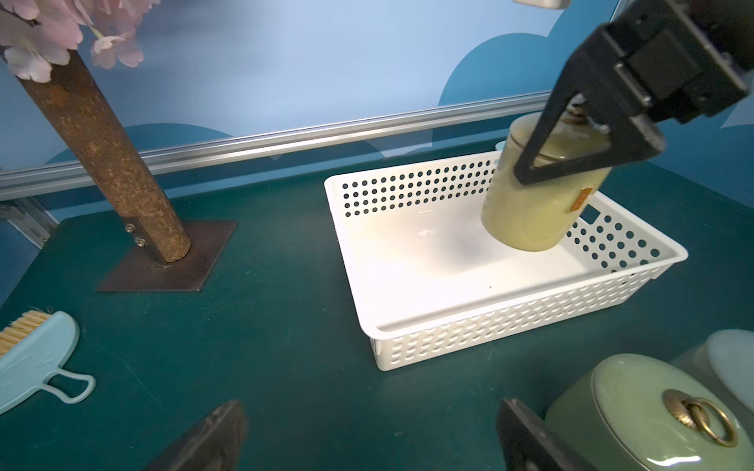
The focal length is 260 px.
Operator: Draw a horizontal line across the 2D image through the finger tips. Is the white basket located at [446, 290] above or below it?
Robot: Above
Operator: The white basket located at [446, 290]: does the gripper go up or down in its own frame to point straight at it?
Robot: Down
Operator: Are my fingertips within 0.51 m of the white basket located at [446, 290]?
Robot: Yes
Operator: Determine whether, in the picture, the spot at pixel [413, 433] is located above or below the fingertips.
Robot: Below
